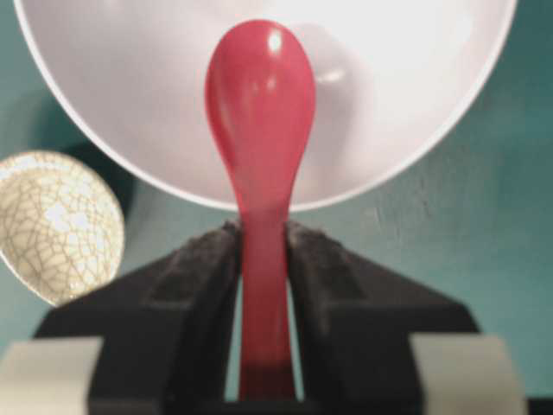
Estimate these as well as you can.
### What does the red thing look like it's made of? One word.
Plastic

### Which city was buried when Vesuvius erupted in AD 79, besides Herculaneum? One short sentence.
Pompeii was buried in that eruption.

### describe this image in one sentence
A black gripper holds a red spoon over a white bowl on a teal surface, with a small cream crackle-patterned dish off to the left.

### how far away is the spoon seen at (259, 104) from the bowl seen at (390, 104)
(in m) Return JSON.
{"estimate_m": 0.07}

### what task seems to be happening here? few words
moving a spoon at a bowl

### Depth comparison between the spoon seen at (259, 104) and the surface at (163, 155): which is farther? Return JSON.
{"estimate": "surface at (163, 155)"}

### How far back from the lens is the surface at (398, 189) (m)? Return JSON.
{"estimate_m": 0.30}

